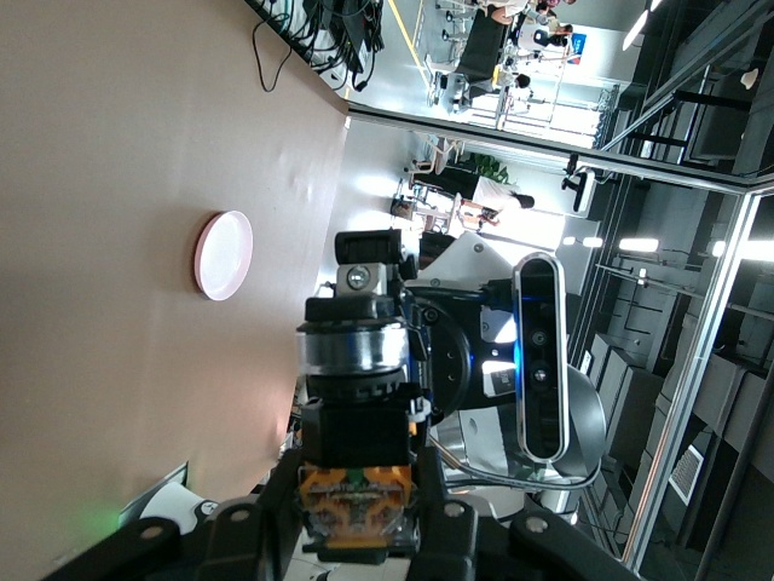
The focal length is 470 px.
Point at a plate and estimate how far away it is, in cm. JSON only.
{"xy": [224, 248], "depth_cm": 96.8}
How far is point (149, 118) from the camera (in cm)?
69.7
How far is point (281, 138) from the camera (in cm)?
111.9
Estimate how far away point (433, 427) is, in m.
0.36
